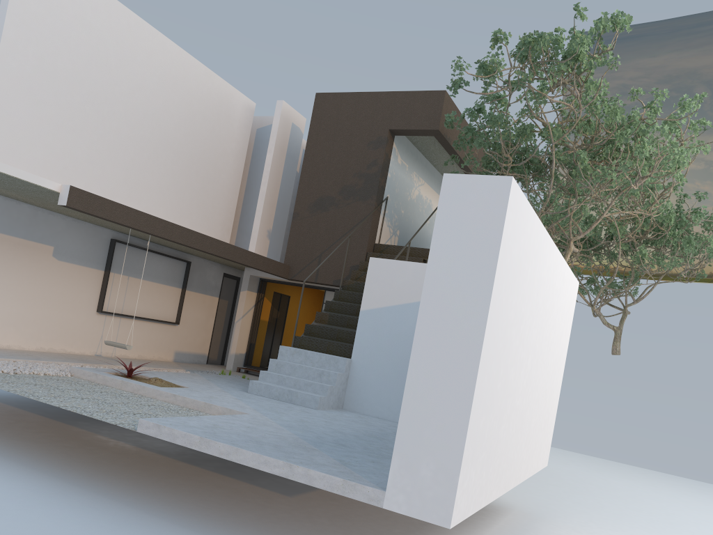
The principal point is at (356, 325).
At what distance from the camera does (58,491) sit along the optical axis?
17.4 ft

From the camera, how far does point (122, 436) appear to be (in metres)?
7.92

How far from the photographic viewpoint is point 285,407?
7.82 metres

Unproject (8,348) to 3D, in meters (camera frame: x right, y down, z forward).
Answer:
(-5.22, 0.35, 9.22)

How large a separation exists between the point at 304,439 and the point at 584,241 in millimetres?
11228

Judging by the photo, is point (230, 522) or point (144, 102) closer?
point (230, 522)

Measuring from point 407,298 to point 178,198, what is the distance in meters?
5.64

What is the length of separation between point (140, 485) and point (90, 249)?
5.68 meters

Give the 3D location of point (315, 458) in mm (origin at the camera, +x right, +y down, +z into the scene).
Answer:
(-331, 1064, 4918)

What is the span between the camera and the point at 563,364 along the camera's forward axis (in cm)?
770

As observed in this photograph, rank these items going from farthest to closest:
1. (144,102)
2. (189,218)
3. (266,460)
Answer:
(189,218) > (144,102) > (266,460)

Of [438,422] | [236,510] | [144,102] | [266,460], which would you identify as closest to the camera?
[438,422]

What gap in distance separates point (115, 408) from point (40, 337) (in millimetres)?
4376

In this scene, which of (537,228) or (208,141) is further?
(208,141)

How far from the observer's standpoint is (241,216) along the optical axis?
14.2m

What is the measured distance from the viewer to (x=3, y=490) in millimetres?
5084

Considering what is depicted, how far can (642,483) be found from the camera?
1235cm

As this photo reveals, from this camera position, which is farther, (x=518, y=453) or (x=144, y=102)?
(x=144, y=102)

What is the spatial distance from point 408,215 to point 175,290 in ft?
16.4

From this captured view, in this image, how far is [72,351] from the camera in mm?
10235

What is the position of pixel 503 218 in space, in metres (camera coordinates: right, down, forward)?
(0.98, -0.71, 4.08)

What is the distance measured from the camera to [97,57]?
9805mm

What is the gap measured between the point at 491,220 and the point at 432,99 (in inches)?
309
